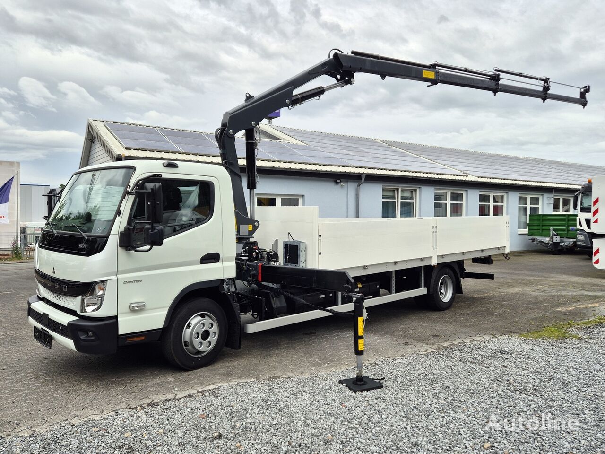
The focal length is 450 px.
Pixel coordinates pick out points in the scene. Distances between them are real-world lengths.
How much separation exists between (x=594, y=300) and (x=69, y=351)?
9.96m

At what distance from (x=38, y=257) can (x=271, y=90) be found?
401cm

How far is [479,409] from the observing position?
4129mm

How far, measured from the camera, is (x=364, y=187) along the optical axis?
16016 mm

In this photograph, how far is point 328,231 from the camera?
6086 mm

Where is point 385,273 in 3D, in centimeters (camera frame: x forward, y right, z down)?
(767, 143, 79)

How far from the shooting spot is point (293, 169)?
13.9 metres

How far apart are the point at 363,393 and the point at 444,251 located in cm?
433

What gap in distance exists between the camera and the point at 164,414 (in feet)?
13.4

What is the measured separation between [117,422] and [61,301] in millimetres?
1589

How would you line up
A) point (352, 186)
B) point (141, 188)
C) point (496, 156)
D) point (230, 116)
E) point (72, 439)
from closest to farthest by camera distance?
point (72, 439)
point (141, 188)
point (230, 116)
point (352, 186)
point (496, 156)

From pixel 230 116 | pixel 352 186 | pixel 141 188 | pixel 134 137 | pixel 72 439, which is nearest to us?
pixel 72 439

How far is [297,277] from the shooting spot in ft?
18.1

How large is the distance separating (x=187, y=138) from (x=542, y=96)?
10.1 m

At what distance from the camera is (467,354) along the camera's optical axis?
5766mm

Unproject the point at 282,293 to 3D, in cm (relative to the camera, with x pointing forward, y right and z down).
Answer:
(598, -26, 89)

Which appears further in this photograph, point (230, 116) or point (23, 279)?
point (23, 279)

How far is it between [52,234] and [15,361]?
1.86m

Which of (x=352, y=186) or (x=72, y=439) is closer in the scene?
(x=72, y=439)

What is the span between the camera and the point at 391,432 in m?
3.71

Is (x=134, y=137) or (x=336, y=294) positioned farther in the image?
(x=134, y=137)

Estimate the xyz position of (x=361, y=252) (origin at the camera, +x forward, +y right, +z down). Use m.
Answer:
(6.59, 0.87, 0.37)

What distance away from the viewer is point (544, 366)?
5.30 m
